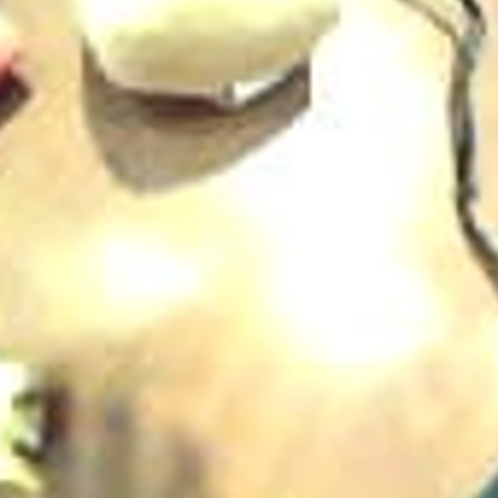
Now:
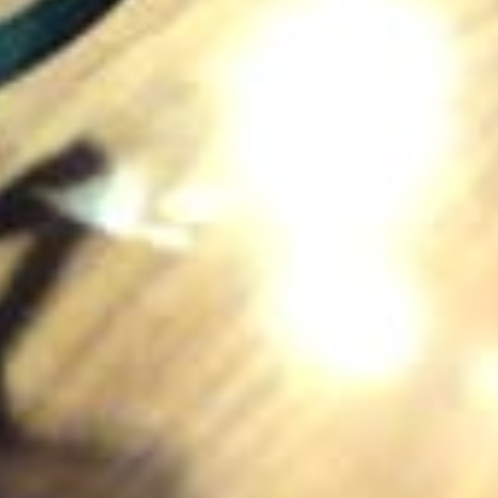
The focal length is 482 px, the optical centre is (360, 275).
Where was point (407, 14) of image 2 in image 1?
[119, 282]
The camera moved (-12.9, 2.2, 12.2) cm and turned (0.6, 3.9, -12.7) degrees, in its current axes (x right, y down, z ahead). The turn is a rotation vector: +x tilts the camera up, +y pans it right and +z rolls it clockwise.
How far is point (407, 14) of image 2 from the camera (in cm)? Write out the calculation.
Same point in image 1: (119, 282)
Lens distortion: too large to triangulate
Depth by eye: about 7.1 cm
